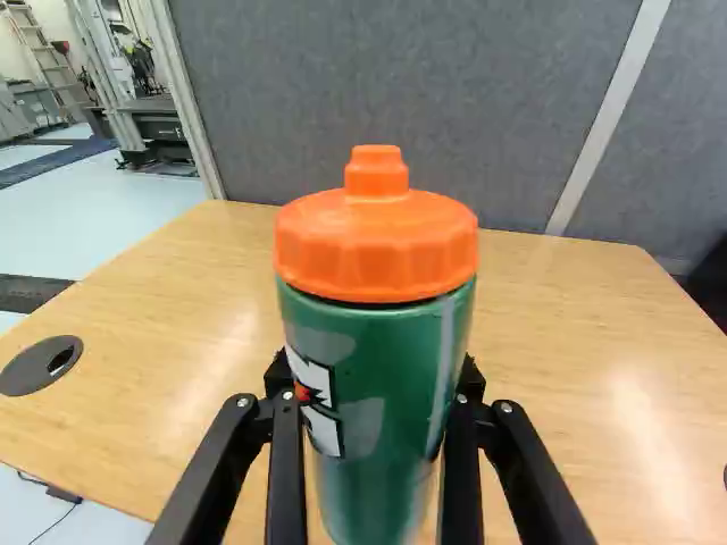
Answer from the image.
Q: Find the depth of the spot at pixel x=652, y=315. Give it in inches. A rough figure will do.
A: approx. 17 in
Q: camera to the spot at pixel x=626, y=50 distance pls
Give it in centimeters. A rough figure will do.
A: approx. 42 cm
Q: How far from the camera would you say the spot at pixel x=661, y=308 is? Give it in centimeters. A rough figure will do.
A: approx. 44 cm
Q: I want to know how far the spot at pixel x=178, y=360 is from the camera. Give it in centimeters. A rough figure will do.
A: approx. 34 cm
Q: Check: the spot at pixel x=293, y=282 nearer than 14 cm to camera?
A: yes
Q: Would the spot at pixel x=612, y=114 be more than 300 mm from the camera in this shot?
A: yes
